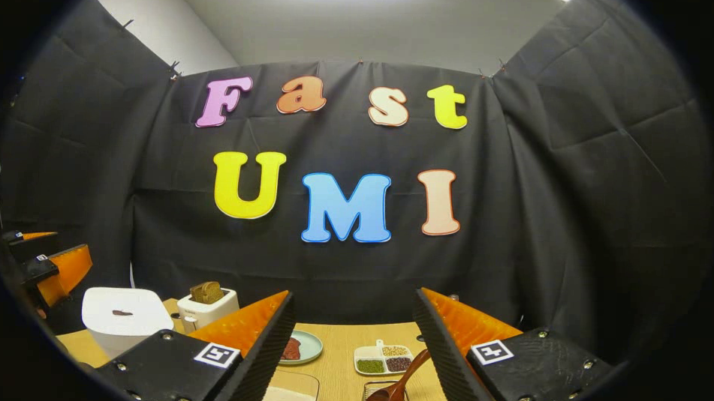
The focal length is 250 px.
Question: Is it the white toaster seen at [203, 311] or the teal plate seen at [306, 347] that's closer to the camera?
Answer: the white toaster

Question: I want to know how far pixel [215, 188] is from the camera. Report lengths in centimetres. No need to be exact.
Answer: 90 cm

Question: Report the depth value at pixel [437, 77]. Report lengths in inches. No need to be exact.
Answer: 44 in

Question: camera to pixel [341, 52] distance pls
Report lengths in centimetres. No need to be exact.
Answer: 226 cm

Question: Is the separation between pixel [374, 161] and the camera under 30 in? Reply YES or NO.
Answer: NO

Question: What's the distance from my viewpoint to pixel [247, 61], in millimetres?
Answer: 2373 mm

